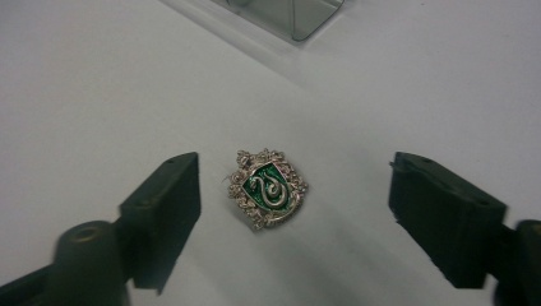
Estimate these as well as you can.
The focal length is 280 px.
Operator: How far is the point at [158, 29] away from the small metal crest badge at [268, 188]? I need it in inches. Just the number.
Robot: 6
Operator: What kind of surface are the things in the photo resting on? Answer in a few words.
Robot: A plain white surface
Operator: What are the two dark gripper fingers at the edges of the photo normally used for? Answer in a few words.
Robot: Grasping and holding objects
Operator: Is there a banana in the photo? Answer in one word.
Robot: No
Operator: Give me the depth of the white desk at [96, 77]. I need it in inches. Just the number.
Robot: 8
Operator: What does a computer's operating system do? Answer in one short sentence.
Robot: It manages the computer's hardware and lets other programs run.
